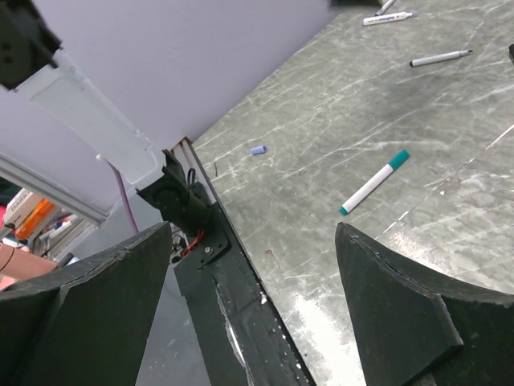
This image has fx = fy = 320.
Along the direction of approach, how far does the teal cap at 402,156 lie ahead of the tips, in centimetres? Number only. 23.5
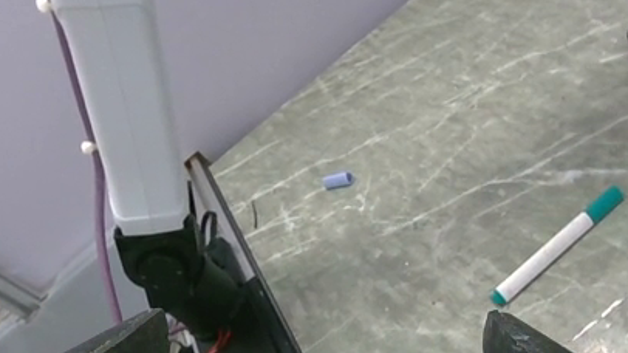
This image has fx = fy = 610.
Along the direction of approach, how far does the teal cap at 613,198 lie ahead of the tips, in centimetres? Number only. 23.4
